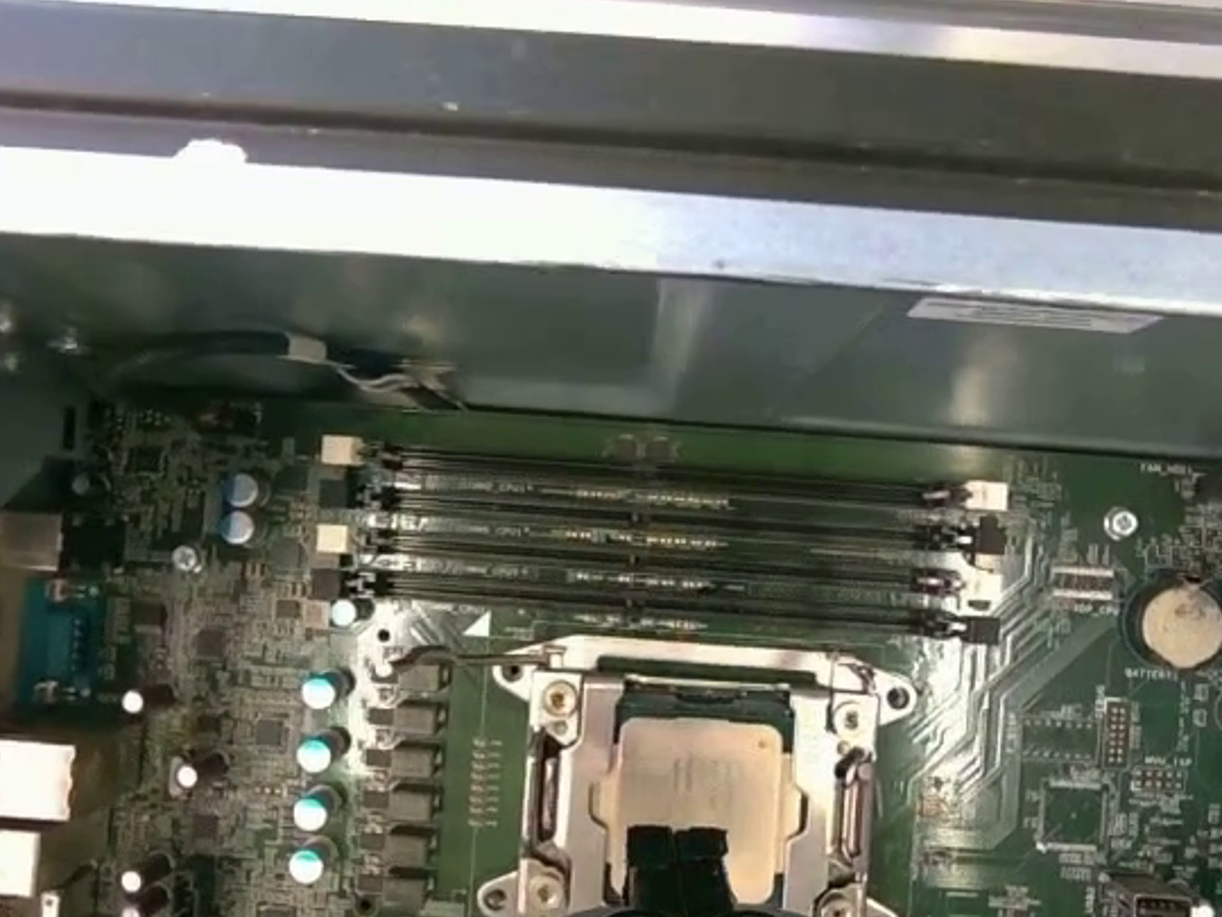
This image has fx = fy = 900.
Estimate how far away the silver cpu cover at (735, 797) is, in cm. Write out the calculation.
True span ≈ 8.1 cm
Edges: (525, 785), (869, 806)
Span in the image = √((869 - 525)² + (806 - 785)²) = 345 px
Depth = focal length · true span / span in the image = 900 · 8.1 / 345 = 21.1 cm
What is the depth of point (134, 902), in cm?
20.8
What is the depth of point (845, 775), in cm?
21.2
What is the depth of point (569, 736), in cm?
21.5
